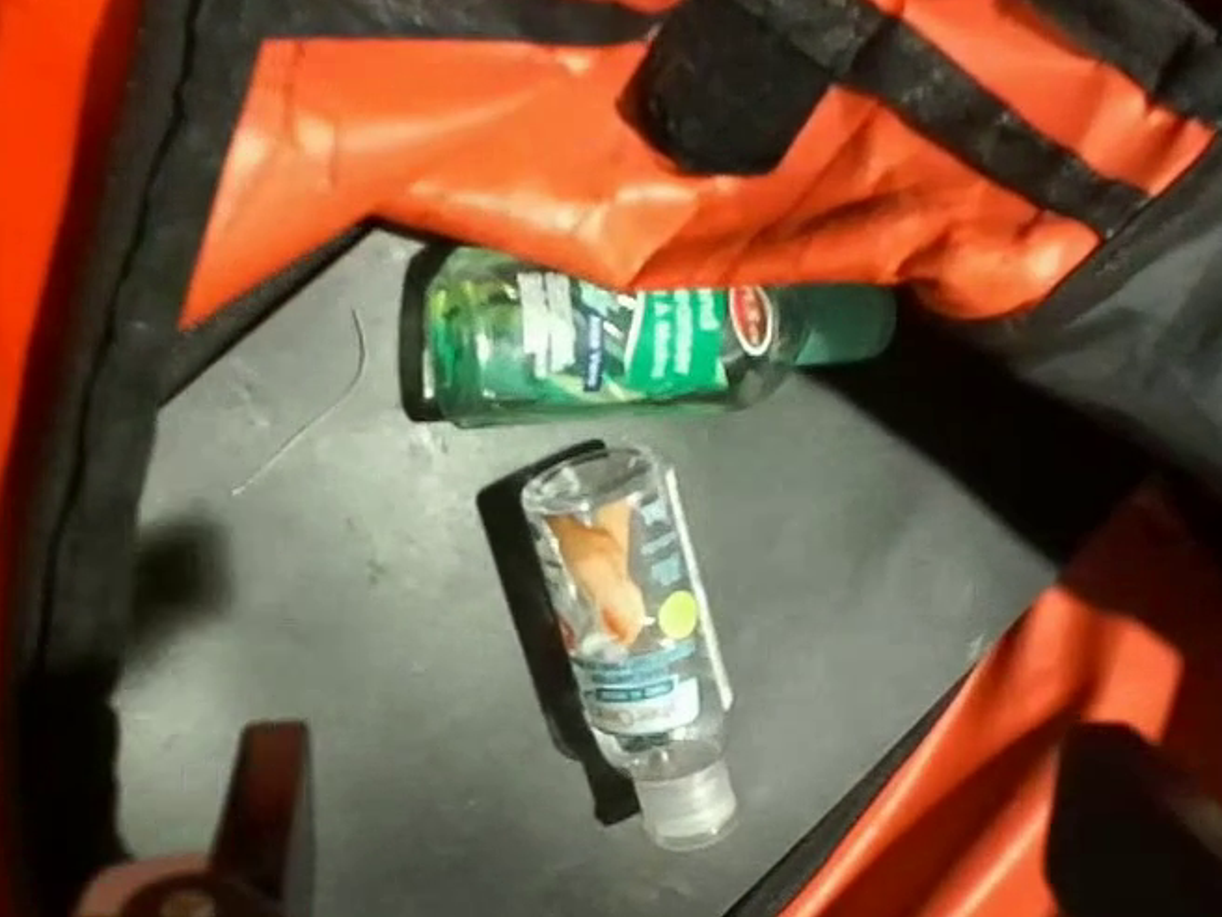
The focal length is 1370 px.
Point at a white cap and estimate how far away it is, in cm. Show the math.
Location: (686, 804)
Endpoints: (645, 820), (734, 798)
Apparent size = sqrt((734 - 645)^2 + (820 - 798)^2) = 92 px
True size ≈ 2.2 cm
Distance = focal length * true size / apparent size = 1370 * 2.2 / 92 = 32.8 cm
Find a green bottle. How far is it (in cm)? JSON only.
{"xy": [537, 347], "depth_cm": 29.1}
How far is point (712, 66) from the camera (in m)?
0.28
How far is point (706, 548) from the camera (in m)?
0.35
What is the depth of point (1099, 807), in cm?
14.9
